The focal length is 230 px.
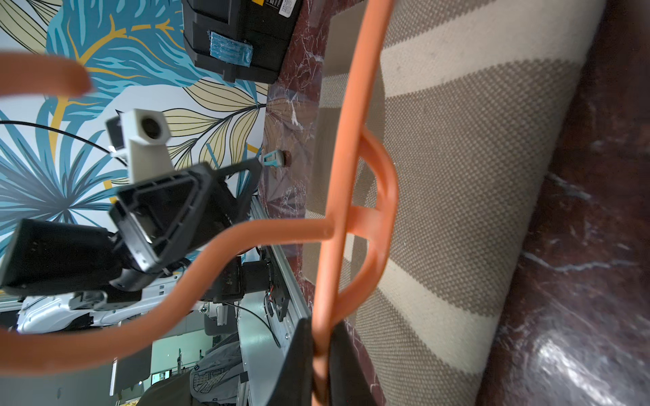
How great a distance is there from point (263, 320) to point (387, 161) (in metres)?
0.63

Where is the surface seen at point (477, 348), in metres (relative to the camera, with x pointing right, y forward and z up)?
(0.088, 0.126, -0.077)

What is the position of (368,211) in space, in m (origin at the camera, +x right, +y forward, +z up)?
(0.018, 0.084, -0.004)

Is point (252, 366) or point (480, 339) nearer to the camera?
point (480, 339)

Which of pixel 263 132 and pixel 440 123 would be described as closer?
pixel 440 123

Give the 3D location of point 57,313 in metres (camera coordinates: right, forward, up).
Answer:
(-0.371, 0.323, -0.151)

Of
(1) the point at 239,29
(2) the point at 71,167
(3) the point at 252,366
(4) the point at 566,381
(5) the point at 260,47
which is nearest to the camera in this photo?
(4) the point at 566,381

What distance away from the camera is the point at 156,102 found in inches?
22.42

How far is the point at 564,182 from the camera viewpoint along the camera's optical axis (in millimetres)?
110

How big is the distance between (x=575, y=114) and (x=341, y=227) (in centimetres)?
12.4

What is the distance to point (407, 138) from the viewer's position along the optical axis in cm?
15.0

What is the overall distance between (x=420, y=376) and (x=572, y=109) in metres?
0.16

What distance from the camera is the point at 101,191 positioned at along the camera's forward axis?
23.36 inches

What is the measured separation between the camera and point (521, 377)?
0.12 m

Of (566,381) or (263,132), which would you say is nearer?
(566,381)

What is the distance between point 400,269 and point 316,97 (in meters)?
0.28

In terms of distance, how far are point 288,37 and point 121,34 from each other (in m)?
0.38

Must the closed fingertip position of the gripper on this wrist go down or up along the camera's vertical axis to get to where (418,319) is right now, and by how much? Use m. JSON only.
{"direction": "down", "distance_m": 0.021}

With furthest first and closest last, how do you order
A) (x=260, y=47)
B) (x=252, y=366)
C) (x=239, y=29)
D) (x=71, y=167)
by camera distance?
(x=252, y=366)
(x=71, y=167)
(x=260, y=47)
(x=239, y=29)

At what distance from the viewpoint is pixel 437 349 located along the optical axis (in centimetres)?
13.6

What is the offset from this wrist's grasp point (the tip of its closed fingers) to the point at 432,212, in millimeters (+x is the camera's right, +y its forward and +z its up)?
(67, 42, 44)

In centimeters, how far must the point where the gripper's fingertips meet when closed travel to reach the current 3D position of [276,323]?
46.5

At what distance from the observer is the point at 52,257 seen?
19.7cm

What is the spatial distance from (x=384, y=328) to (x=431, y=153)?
4.78 inches

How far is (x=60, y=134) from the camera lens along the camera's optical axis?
1.698 feet

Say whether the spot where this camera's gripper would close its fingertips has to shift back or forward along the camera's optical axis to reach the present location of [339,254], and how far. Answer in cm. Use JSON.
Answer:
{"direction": "back", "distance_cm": 2.0}

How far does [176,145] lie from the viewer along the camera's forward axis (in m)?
0.62
